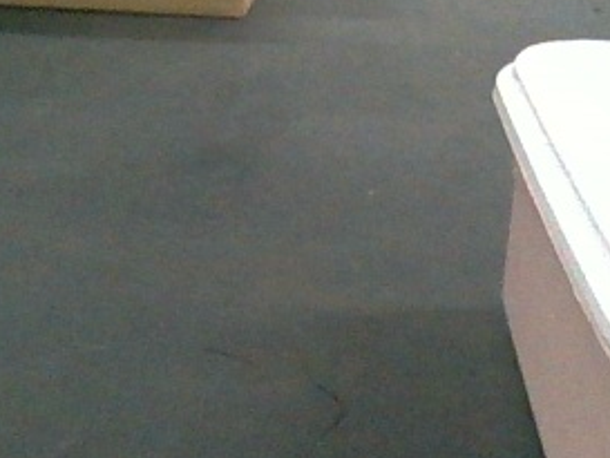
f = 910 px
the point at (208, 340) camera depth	52 cm
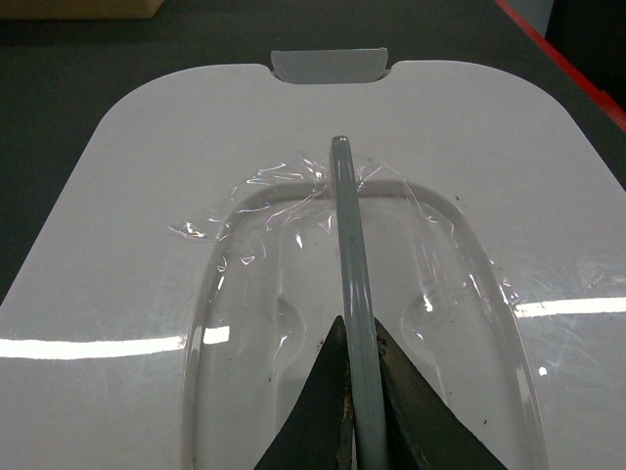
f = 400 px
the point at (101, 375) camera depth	11 cm
